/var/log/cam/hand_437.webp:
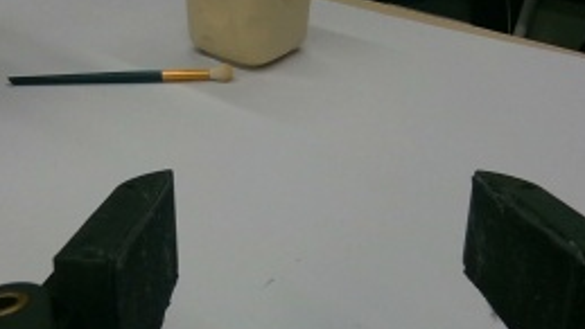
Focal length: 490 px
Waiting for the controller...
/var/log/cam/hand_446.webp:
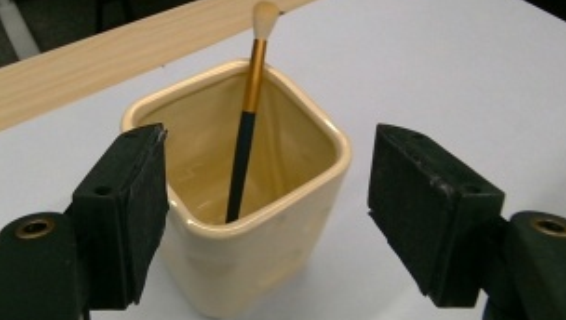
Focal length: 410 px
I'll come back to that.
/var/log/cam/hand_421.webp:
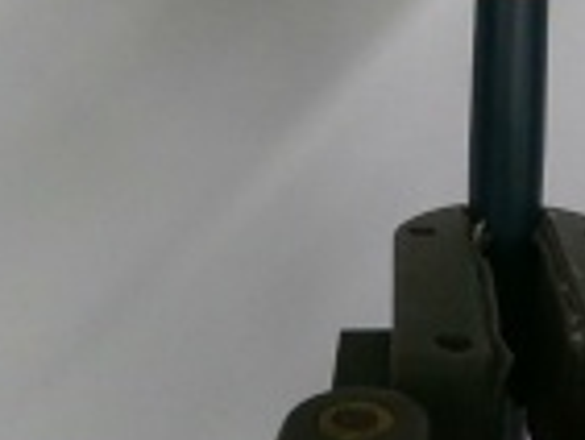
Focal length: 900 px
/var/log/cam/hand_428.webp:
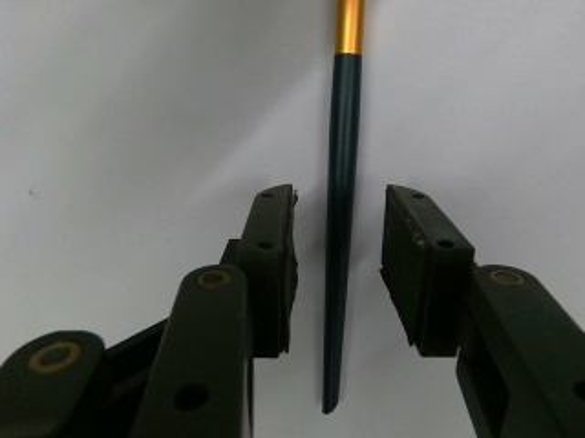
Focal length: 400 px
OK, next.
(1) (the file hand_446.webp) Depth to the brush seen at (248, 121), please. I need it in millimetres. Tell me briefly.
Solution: The brush seen at (248, 121) sits 198 mm from the camera.
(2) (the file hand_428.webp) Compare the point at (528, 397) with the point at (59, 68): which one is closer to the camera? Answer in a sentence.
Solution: Looking at the point at (528, 397) and the point at (59, 68), the camera sits closer to the point at (528, 397).
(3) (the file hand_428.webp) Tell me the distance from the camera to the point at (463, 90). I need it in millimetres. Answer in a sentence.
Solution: The picture puts the point at (463, 90) at a depth of 107 mm.
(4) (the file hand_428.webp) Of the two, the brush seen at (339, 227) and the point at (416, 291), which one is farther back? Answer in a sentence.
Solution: Between the brush seen at (339, 227) and the point at (416, 291), the greater distance from the camera belongs to the brush seen at (339, 227).
